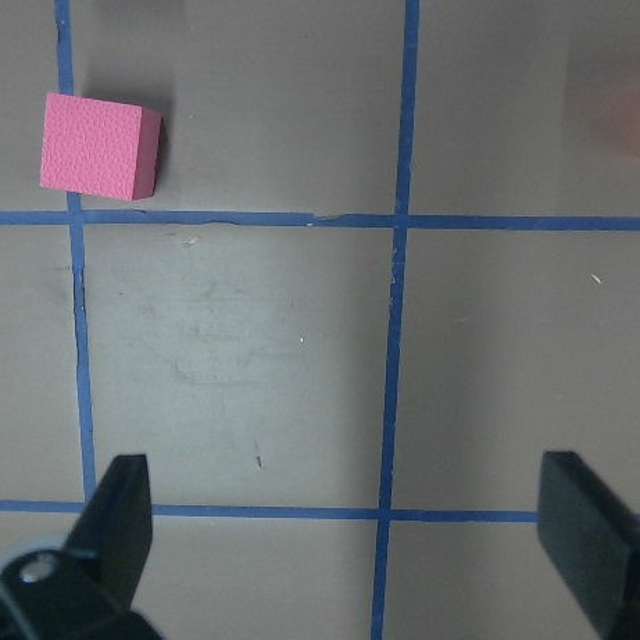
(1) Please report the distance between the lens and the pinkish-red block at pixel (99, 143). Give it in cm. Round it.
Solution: Approx. 41 centimeters
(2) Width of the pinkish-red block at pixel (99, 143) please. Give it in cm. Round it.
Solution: Approx. 7 centimeters
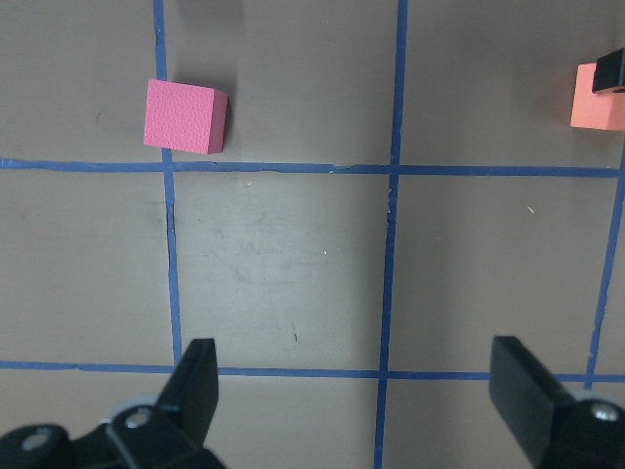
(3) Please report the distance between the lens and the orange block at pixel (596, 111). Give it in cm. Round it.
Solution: Approx. 43 centimeters
